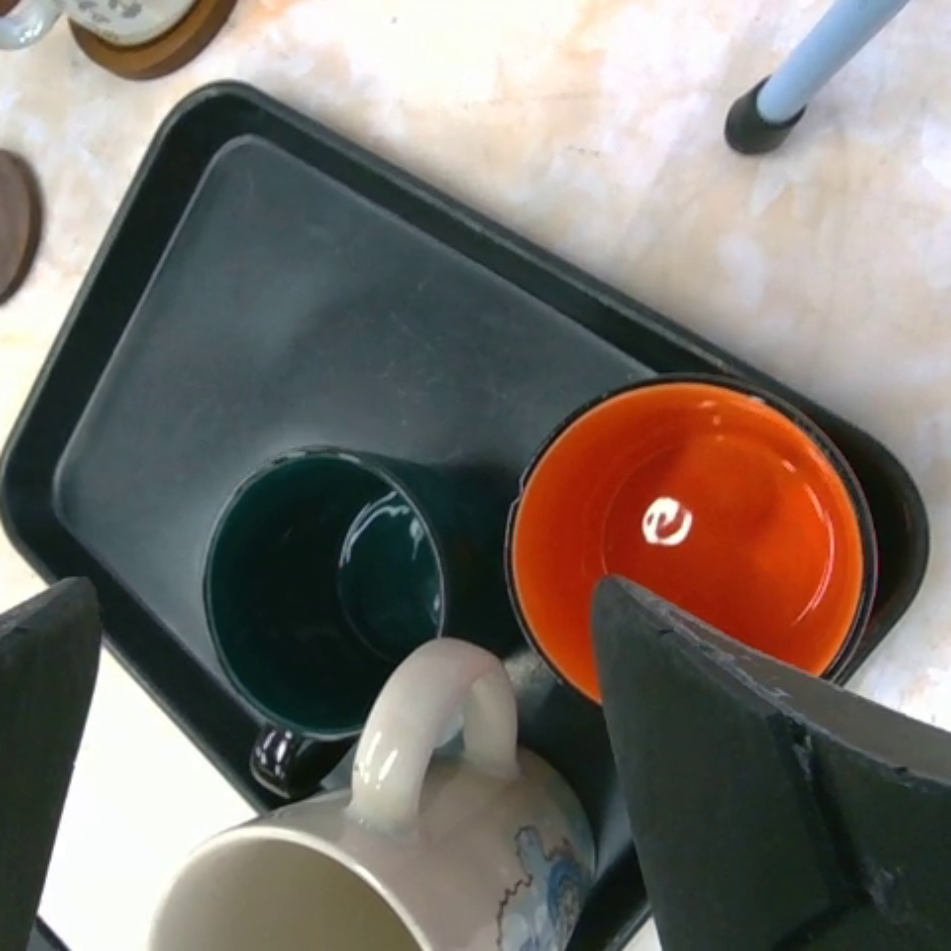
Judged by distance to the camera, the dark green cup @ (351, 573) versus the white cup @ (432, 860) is farther.
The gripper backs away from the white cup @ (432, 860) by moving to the left.
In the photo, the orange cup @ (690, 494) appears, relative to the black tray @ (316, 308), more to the right.
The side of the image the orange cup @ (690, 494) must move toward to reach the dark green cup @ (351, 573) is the left.
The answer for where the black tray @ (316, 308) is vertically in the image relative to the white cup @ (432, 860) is up.
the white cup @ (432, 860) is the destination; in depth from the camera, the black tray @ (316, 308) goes closer
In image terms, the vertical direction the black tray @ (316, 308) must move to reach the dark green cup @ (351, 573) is down.
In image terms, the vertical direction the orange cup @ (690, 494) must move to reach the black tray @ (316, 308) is up.
